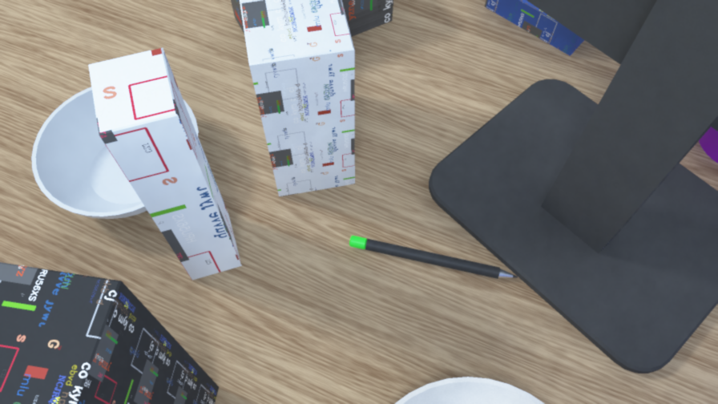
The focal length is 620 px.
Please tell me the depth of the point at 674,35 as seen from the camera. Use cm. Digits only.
30.0
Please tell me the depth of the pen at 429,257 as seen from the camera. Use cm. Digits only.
46.0
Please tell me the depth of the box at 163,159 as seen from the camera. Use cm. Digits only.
32.4
